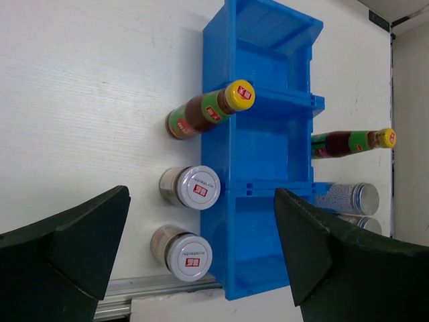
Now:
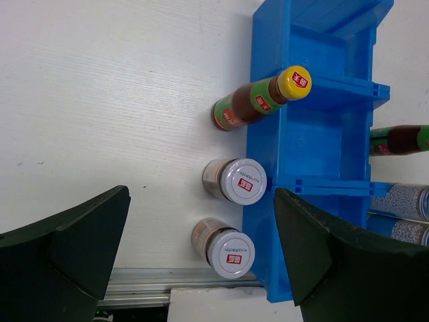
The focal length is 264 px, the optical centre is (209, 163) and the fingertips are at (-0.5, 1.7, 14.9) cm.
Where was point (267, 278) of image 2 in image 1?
[225, 277]
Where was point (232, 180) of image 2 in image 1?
[188, 187]
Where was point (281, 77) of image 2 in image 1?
[228, 90]
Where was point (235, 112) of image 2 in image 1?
[188, 122]
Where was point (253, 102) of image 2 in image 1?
[204, 113]
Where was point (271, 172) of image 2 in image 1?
[224, 178]
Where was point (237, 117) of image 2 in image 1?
[190, 126]
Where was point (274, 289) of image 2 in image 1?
[231, 287]
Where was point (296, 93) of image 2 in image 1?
[242, 105]
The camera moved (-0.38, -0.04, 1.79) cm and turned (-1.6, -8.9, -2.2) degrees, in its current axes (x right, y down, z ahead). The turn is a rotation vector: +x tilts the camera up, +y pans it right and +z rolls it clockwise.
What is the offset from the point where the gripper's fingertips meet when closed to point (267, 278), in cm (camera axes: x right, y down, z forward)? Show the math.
Same point in image 1: (225, 277)
Lens distortion: small
Corrected for the turn = (225, 277) rotated by (1.6, 8.9, 2.2) degrees = (262, 272)
Shift in y = 272 − 278 = -6 px, too small to triangulate
Depth ≈ 34.4 cm
Right of the camera = (x − centre x) × depth ÷ focal length = (267 − 209) × 34.4 ÷ 264 = 7.6 cm
Down from the camera = (y − centre y) × depth ÷ focal length = (278 − 163) × 34.4 ÷ 264 = 15.0 cm
Offset = (right, down, depth) − fingertips = (7.6, 15.0, 34.4) − (-0.5, 1.7, 14.9) = (8.1, 13.3, 19.5) cm
If I closed now, would that point be between the fingertips? no
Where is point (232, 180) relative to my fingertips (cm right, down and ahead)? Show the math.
Same point in image 1: (188, 187)
Lens distortion: small
Corrected for the turn = (188, 187) rotated by (1.6, 8.9, 2.2) degrees = (228, 180)
Shift in x = 228 − 232 = -4 px, too small to triangulate
Depth ≈ 33.6 cm
Right of the camera = (x − centre x) × depth ÷ focal length = (232 − 209) × 33.6 ÷ 264 = 2.9 cm
Down from the camera = (y − centre y) × depth ÷ focal length = (180 − 163) × 33.6 ÷ 264 = 2.2 cm
Offset = (right, down, depth) − fingertips = (2.9, 2.2, 33.6) − (-0.5, 1.7, 14.9) = (3.4, 0.5, 18.7) cm
If I closed now, would that point be between the fingertips? no
